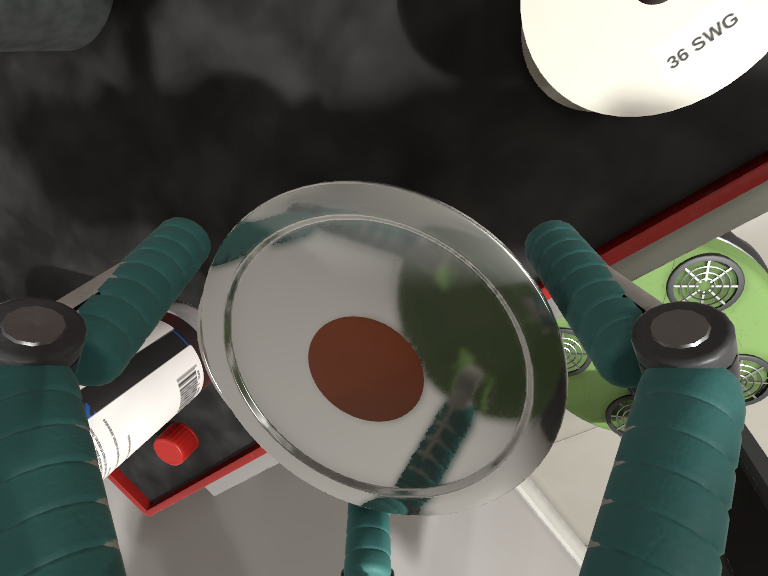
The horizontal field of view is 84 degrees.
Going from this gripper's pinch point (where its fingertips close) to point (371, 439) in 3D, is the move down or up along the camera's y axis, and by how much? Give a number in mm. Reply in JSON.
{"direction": "down", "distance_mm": 33}

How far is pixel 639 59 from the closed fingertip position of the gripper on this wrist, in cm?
12.1

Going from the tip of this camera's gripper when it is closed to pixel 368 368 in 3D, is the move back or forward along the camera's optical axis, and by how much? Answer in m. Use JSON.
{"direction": "back", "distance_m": 0.019}

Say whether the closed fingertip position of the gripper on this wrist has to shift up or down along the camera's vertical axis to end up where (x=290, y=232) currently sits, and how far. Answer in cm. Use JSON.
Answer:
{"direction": "up", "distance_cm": 2.4}

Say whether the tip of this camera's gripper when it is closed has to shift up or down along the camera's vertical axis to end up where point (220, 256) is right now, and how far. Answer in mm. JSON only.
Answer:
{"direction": "up", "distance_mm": 19}

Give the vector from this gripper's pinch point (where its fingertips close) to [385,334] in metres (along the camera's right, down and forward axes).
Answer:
(0.005, 0.001, -0.025)

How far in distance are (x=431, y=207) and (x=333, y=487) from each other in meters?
0.093

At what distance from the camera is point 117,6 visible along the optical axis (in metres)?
0.265

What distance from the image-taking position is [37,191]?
0.346 metres

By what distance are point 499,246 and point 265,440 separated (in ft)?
0.309

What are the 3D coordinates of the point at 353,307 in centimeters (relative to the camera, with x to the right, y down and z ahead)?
(-0.8, 0.5, 10.5)

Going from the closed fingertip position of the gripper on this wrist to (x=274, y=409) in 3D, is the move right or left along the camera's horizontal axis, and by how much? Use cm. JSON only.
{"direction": "left", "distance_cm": 2.9}

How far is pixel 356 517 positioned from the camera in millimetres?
131

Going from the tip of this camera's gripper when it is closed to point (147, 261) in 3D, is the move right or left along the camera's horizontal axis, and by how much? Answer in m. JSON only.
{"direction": "left", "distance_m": 0.046}

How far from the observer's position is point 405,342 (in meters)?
0.104

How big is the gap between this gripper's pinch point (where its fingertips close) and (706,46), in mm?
134

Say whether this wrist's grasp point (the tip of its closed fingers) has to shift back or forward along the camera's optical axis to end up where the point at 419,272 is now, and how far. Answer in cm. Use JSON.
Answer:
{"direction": "back", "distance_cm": 3.3}

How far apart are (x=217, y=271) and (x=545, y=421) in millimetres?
90

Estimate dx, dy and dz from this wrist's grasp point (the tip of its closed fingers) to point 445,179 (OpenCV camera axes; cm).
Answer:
(4.1, -7.4, 11.8)

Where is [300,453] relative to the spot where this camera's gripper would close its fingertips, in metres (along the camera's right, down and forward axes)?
(-0.021, 0.041, 0.002)
